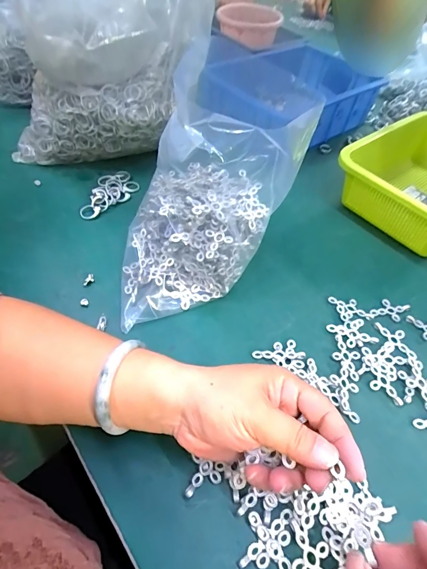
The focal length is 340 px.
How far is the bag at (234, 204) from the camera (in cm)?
33.8
